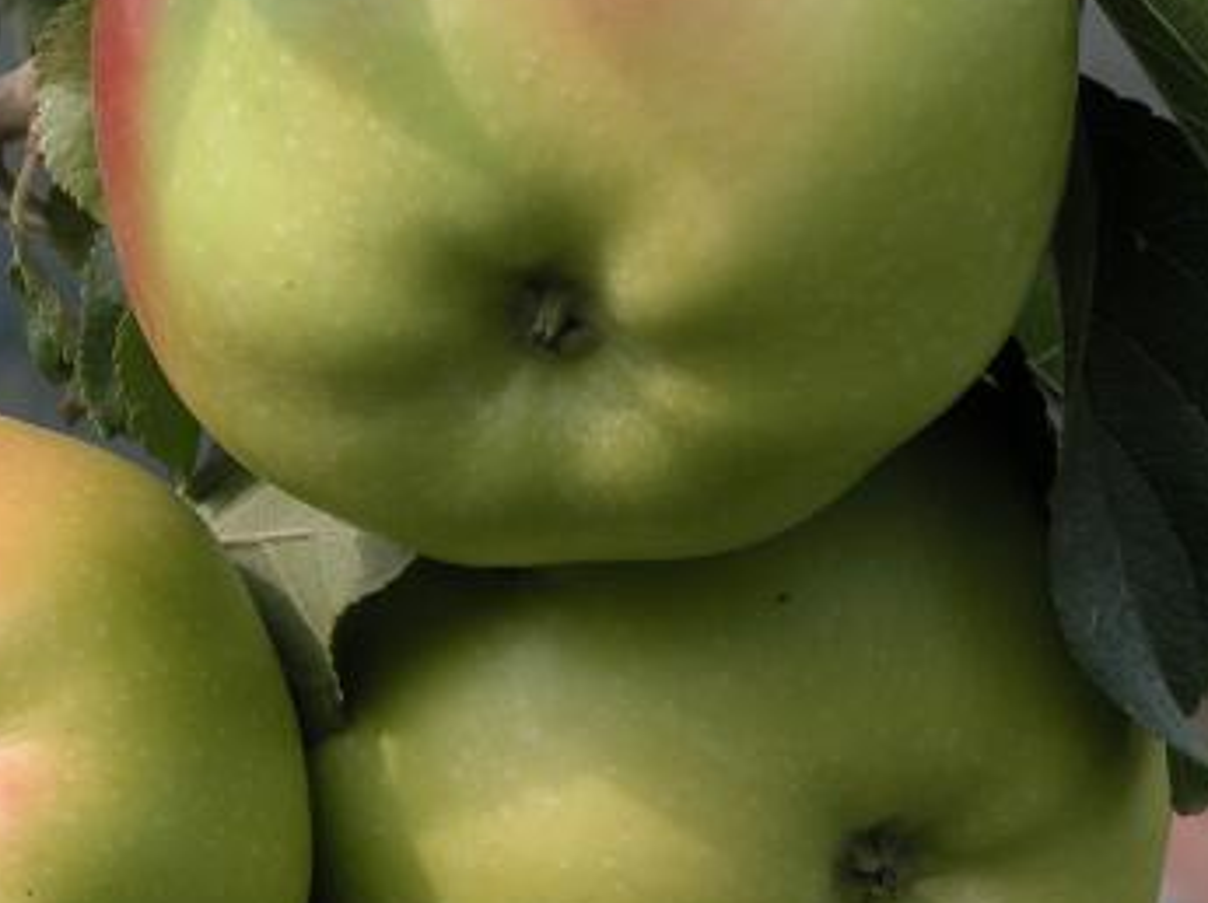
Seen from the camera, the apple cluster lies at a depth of 49 cm.
